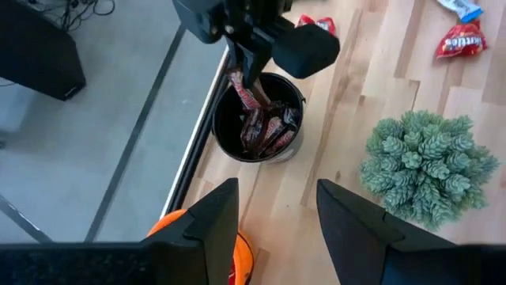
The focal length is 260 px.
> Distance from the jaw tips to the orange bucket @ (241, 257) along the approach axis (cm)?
17.4 cm more.
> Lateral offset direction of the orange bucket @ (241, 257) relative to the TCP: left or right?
I'd say left.
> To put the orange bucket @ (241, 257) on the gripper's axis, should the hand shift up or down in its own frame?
Shift down.
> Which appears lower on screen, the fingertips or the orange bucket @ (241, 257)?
In the picture, the orange bucket @ (241, 257) appears lower than the fingertips.
